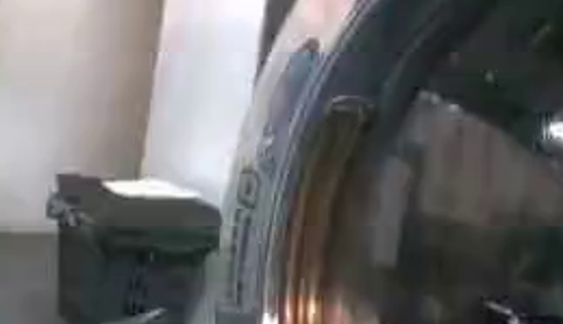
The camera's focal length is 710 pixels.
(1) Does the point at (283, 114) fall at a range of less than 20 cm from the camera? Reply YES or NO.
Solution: NO.
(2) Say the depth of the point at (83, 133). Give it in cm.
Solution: 341.0
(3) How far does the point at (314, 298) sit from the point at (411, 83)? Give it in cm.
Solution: 14.1
